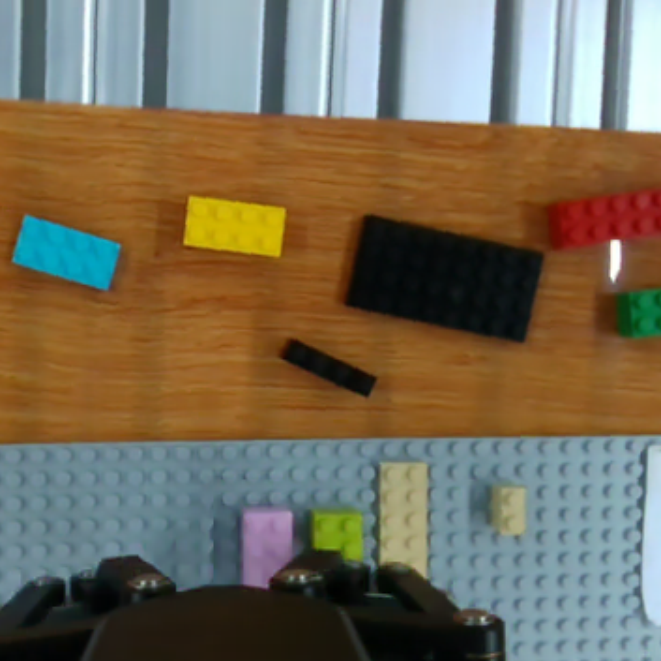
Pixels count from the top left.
[request] Is the breadth of the black block located at (448, 279) smaller than 20 millimeters? True or false?
[reply] False.
[request] Where along the depth axis is the black block located at (448, 279), counting from the camera? Report lengths in millimeters.
[reply] Around 288 millimeters.
[request] length the black block located at (448, 279) please
Report lengths in millimeters.
[reply] Around 63 millimeters.
[request] What's the depth of the green Lego block located at (660, 311) in this frame? Report lengths in millimeters.
[reply] Around 290 millimeters.
[request] What's the distance from my viewpoint to the red block located at (656, 212)? Report lengths in millimeters.
[reply] Around 287 millimeters.
